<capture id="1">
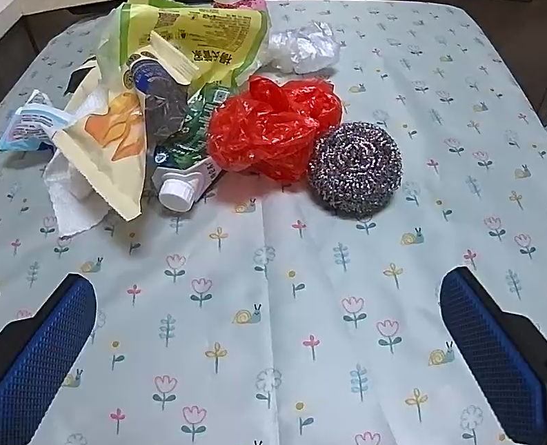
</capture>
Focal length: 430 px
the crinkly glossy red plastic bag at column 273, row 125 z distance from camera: 31.0 centimetres
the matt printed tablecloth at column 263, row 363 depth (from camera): 27.0 centimetres
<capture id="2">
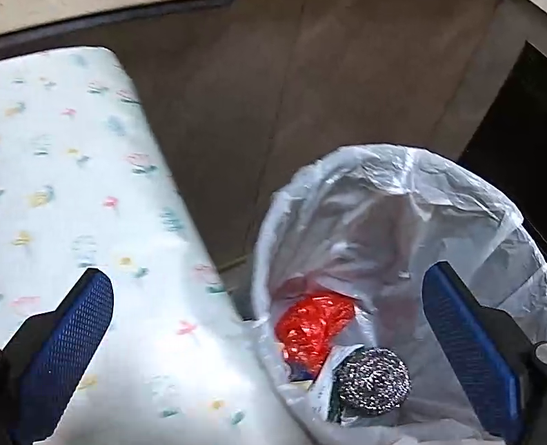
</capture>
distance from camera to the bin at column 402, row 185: 32.2 centimetres
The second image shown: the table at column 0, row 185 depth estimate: 24.7 centimetres
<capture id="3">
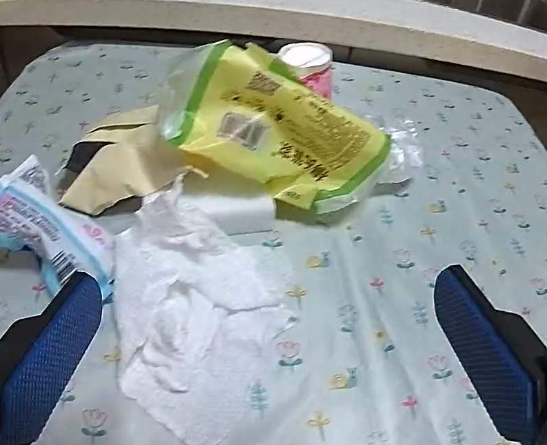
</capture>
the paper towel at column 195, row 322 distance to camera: 27.9 centimetres
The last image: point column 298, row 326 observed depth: 29.2 centimetres
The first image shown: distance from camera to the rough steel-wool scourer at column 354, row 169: 32.1 centimetres
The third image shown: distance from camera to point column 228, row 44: 26.7 centimetres
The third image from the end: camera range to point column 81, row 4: 58.0 centimetres
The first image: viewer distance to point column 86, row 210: 35.6 centimetres
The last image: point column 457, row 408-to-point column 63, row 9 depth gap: 18.2 centimetres
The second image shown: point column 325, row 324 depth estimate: 46.8 centimetres
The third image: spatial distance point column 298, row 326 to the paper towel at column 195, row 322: 7.0 centimetres
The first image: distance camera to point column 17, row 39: 60.0 centimetres
